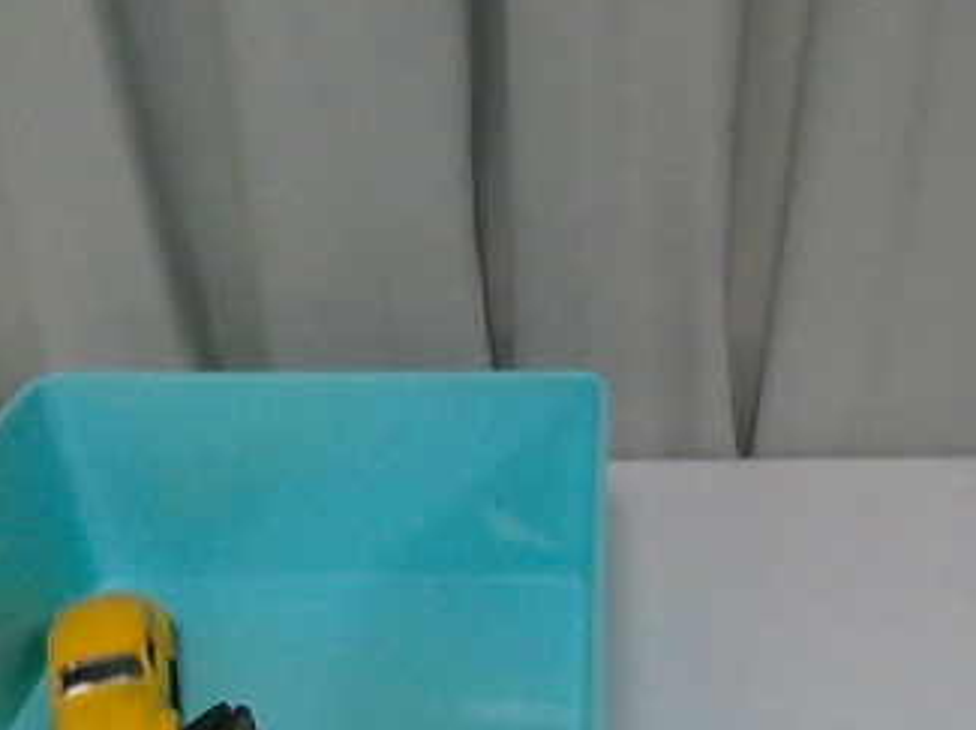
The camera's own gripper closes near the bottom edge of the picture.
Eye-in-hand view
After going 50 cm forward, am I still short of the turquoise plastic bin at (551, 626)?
No.
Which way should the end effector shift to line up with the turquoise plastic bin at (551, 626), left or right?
left
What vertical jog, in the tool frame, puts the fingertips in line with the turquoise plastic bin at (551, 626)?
Down by 24.9 cm.
